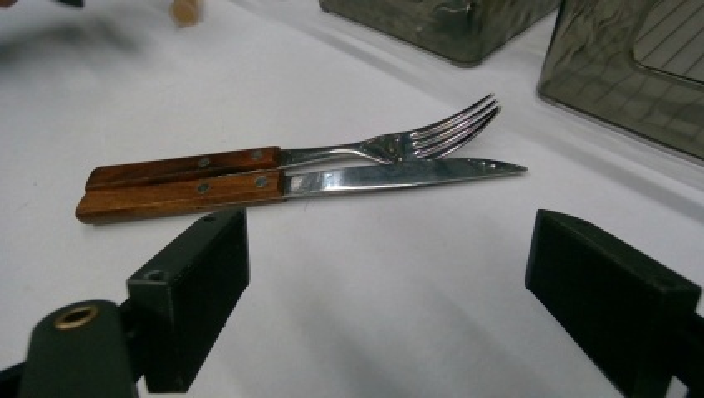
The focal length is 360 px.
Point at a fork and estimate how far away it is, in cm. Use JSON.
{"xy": [430, 141], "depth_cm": 17.0}
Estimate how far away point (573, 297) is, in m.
0.078
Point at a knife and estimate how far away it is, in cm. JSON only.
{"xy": [110, 204], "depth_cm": 16.3}
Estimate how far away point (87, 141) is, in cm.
21.5
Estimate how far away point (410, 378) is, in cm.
11.2
